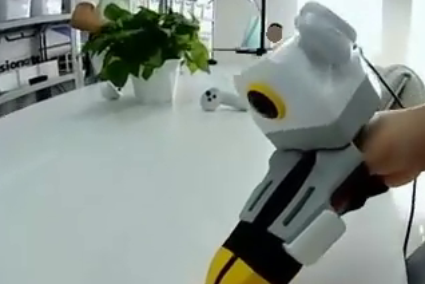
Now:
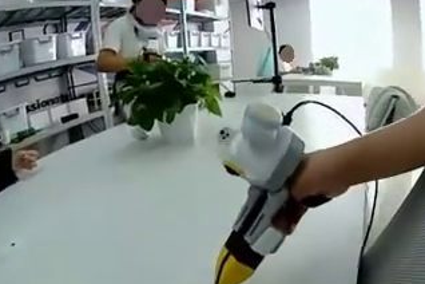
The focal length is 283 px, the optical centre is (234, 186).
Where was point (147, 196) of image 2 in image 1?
[112, 162]
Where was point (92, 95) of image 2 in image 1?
[64, 58]
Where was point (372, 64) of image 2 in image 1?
hidden
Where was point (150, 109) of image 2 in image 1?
[125, 62]
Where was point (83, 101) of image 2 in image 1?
[54, 63]
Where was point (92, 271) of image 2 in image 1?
[29, 270]
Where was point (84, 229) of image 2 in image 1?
[27, 205]
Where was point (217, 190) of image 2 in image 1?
[204, 159]
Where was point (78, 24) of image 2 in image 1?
out of view
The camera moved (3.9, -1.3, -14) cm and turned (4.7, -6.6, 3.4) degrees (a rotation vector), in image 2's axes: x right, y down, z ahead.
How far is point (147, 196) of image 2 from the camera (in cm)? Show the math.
Same point in image 1: (112, 162)
Lens distortion: too large to triangulate
Depth by eye ≈ 59.7 cm
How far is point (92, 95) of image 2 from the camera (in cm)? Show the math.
Same point in image 1: (64, 58)
Lens distortion: too large to triangulate
Depth by eye ≈ 267.9 cm
